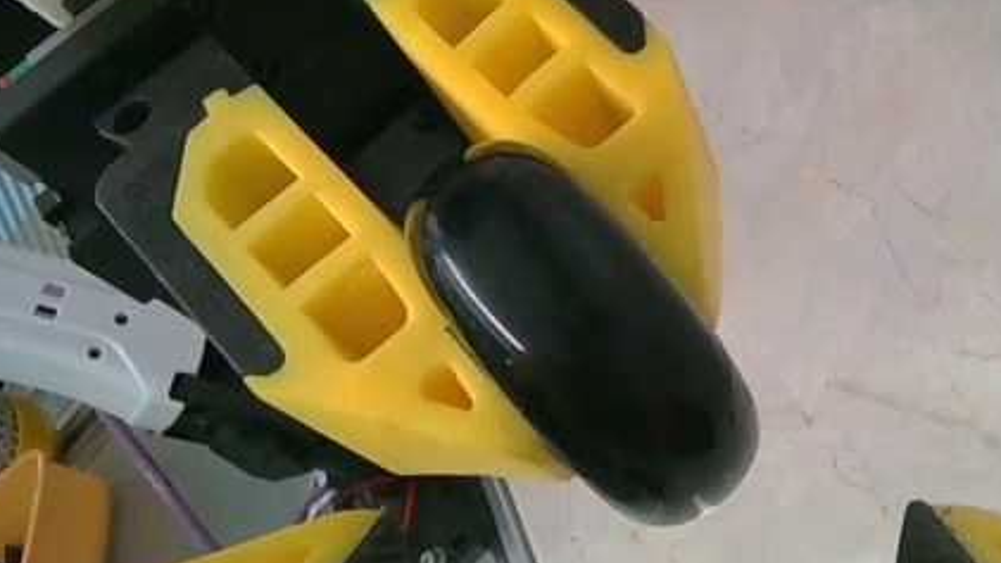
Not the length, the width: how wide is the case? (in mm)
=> 21 mm
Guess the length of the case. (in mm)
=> 46 mm
